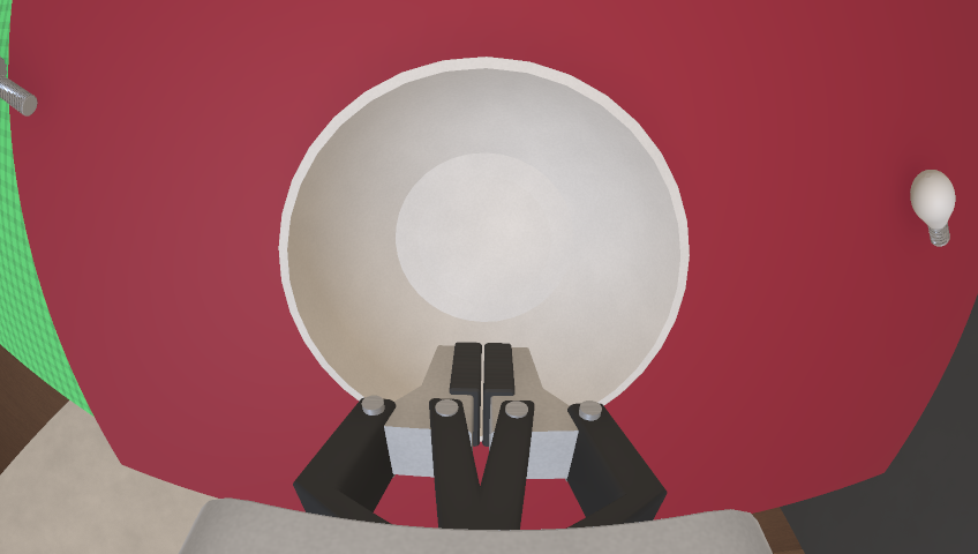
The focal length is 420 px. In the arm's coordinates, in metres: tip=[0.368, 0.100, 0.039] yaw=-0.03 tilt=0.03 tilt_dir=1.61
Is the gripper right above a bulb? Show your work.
Bulb: pixel (933, 203)
Going straight down, the gripper lands at: (485, 281)
Gap right in the image ≈ 0.223 m
Gap up in the image ≈ 0.057 m
Image right, in the arm's axes = (cos(yaw), sin(yaw)) = (cos(-0.03), sin(-0.03)) = (1.000, -0.030)
Image up, in the arm's axes = (-sin(yaw), cos(yaw)) = (0.030, 1.000)
Move = gap right × image right + gap up × image up = 0.223 × (1.000, -0.030) + 0.057 × (0.030, 1.000) = (0.225, 0.050) m
New position = tip + move = (0.368, 0.100) + (0.225, 0.050) = (0.593, 0.150) m
Distance to move = √(0.225² + 0.050²) = 0.230 m
Lined up (within 0.02 m)? 0.230 ≥ 0.02, so no
